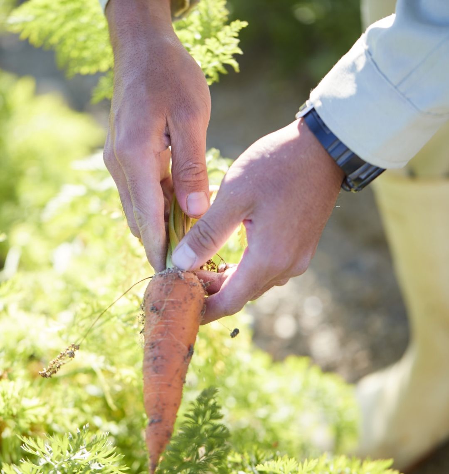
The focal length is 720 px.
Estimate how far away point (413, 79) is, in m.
0.429
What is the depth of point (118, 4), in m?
0.522
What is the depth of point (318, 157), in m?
0.444
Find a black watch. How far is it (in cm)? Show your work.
Pixel: (339, 152)
Opposite edges: (300, 107), (367, 183)
Size in pixels = sqrt((367 - 300)^2 + (183 - 107)^2) = 101 px
Actual size ≈ 6.3 cm
Distance from the camera = focal length * actual size / size in pixels = 720 * 6.3 / 101 = 44.9 cm
